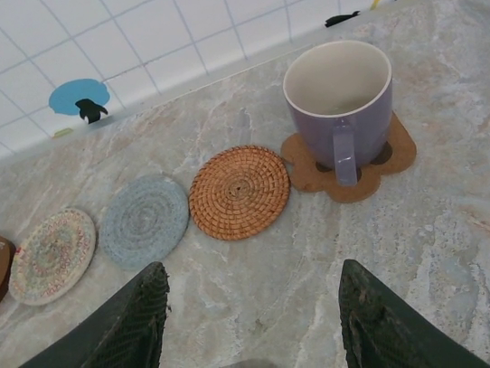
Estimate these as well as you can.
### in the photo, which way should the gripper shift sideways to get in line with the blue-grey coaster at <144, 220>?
Left.

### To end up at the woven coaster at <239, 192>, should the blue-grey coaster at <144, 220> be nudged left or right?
Right.

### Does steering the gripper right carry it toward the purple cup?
Yes.

